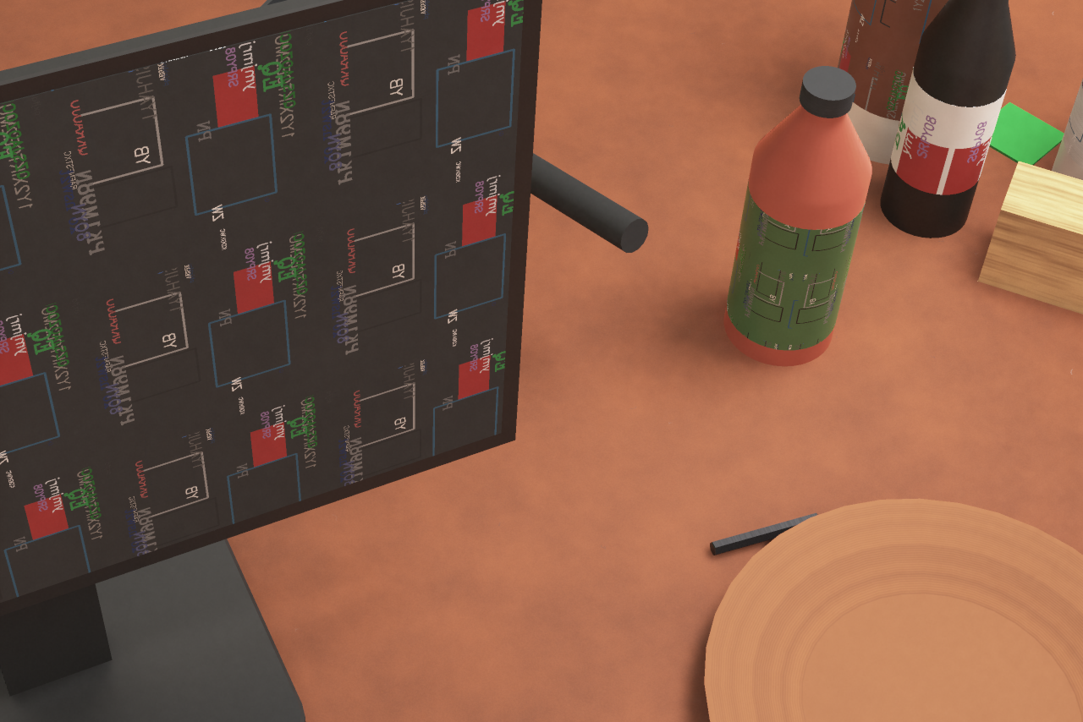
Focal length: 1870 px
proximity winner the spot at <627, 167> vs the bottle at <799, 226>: the bottle at <799, 226>
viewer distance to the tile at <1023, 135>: 1.33 meters
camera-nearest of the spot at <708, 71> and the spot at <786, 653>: the spot at <786, 653>
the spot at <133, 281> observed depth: 0.79 meters
